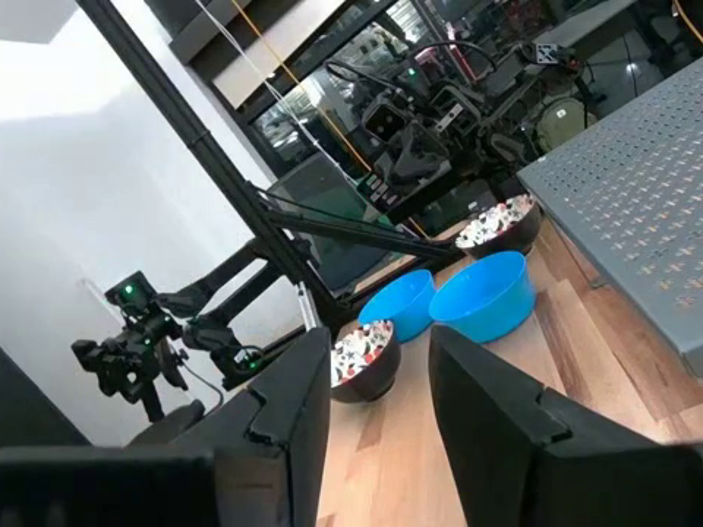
Prompt: How far away from the viewer does pixel <320, 180> sit?
1: 5.97 m 2: 3.09 m
Response: 2: 3.09 m

Prompt: Using depth, how far is pixel <588, 379> from pixel <432, 144>?
1: 0.16 m 2: 0.33 m
Response: 2: 0.33 m

Prompt: What's the depth to pixel <432, 144>?
1: 0.29 m 2: 1.21 m 3: 2.48 m 4: 0.59 m
Response: 4: 0.59 m

Prompt: Tell me which of pixel <529, 85> and pixel <592, 185> sits nearer to the lens.
1: pixel <592, 185> 2: pixel <529, 85>
Response: 1: pixel <592, 185>

